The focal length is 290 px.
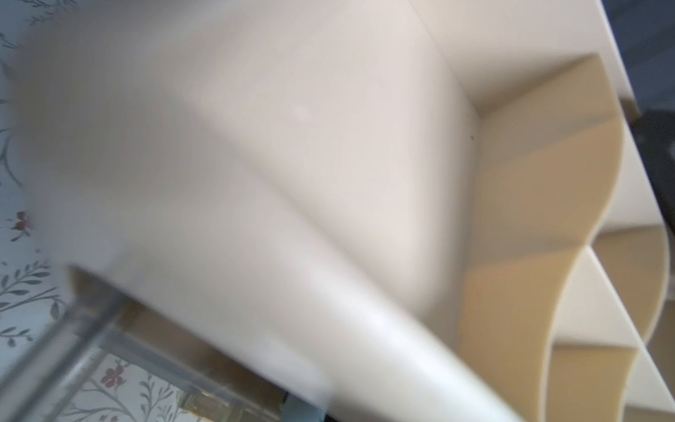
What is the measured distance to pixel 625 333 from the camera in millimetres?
90

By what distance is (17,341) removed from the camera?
0.613 feet

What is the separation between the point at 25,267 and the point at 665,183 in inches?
13.22

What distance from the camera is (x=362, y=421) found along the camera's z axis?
6.7 centimetres

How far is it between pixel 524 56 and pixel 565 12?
0.047ft

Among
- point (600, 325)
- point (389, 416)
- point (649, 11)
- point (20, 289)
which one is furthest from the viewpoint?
point (649, 11)

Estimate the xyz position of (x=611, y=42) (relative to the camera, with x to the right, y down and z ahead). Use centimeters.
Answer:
(9.0, -5.2, 9.2)

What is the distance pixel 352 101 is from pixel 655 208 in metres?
0.119

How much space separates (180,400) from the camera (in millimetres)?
226

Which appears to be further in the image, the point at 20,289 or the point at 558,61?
the point at 20,289

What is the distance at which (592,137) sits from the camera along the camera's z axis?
3.39 inches

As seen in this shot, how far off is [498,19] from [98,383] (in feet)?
0.968

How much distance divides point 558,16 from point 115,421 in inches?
12.41

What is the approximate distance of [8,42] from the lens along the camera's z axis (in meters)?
0.231

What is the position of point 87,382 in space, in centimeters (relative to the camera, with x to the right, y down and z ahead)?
(-16.7, 10.9, 20.0)

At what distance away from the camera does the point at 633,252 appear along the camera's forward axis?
4.12 inches

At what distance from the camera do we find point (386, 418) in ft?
0.193

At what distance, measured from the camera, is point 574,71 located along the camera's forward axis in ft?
0.313

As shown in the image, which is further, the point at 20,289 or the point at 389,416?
the point at 20,289

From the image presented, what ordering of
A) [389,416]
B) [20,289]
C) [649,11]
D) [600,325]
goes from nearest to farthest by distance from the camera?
1. [389,416]
2. [600,325]
3. [20,289]
4. [649,11]

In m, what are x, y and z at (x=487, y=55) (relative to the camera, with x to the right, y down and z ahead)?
(0.053, -0.050, 0.099)

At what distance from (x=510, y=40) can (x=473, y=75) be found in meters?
0.014
